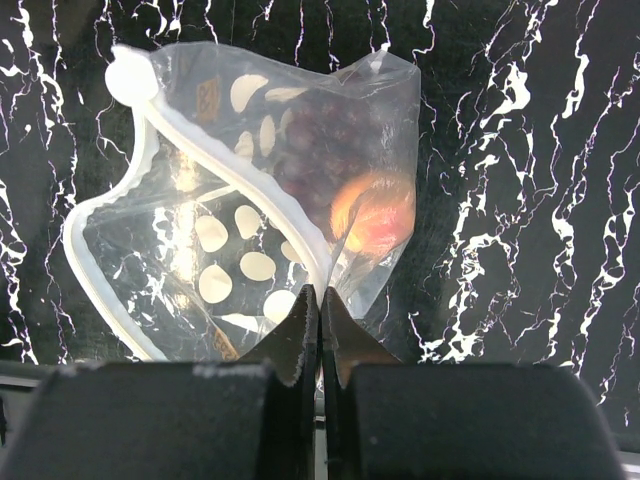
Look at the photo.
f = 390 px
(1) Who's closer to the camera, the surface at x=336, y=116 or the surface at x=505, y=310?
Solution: surface at x=336, y=116
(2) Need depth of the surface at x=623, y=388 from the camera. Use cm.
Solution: 43.6
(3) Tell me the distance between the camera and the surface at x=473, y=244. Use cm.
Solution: 38.5
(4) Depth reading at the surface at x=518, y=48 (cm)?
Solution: 33.1
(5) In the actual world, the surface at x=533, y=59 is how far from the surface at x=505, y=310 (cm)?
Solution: 24.0
